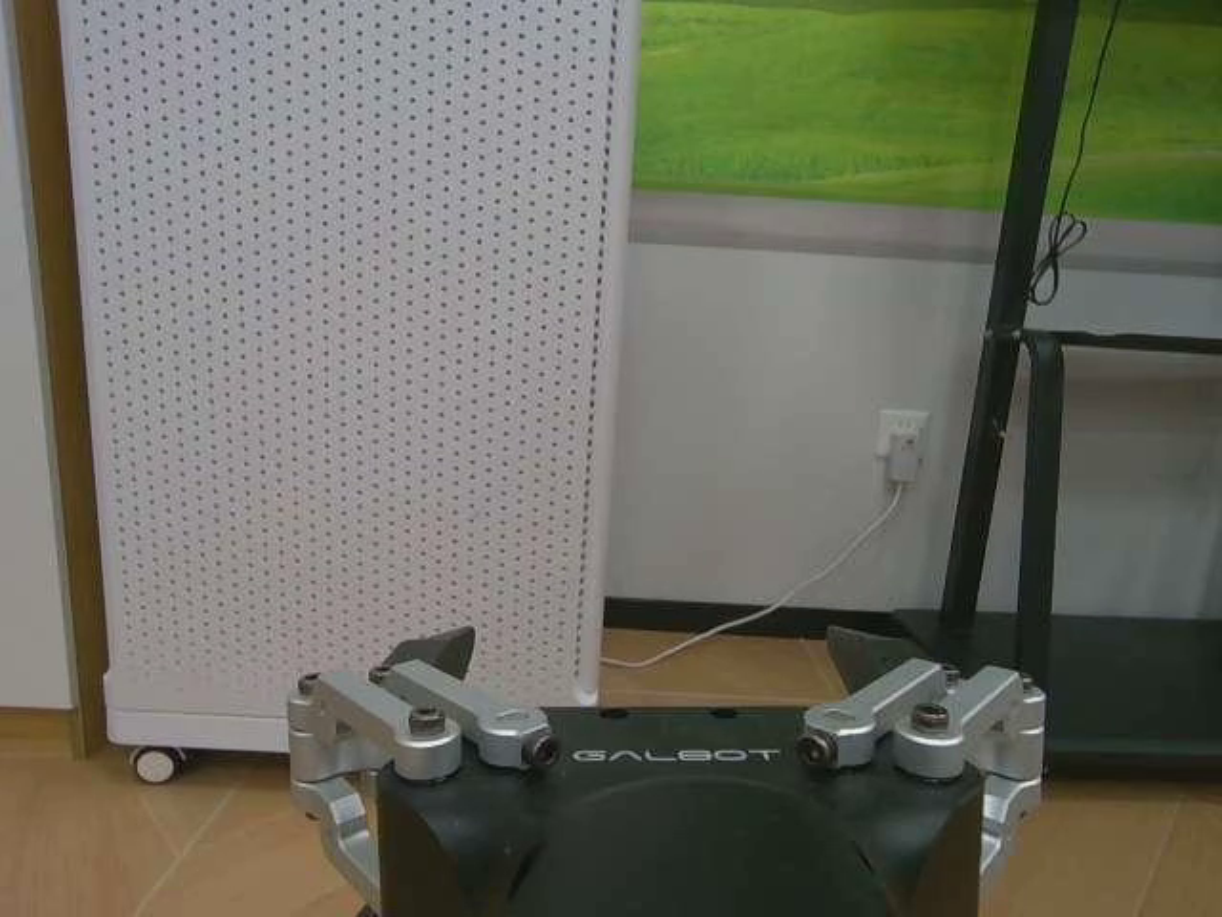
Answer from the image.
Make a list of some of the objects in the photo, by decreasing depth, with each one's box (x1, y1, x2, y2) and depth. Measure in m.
white wall socket: [874, 409, 930, 458]; 1.318 m
white power plug: [876, 409, 930, 483]; 1.314 m
green landscape picture: [636, 0, 1222, 224]; 1.216 m
black cable: [1027, 0, 1123, 306]; 1.207 m
black metal rack: [897, 0, 1222, 772]; 1.080 m
white pegboard panel: [61, 0, 638, 716]; 0.757 m

